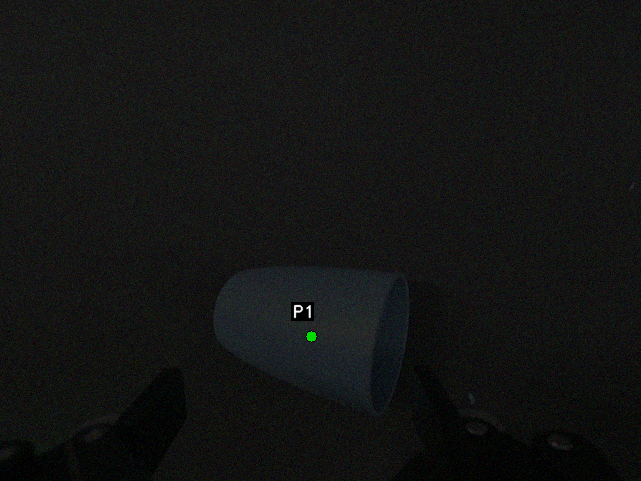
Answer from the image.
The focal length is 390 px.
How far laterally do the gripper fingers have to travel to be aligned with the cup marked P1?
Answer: Right 0.004m.
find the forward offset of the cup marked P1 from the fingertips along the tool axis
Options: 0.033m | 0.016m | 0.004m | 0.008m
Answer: 0.033m
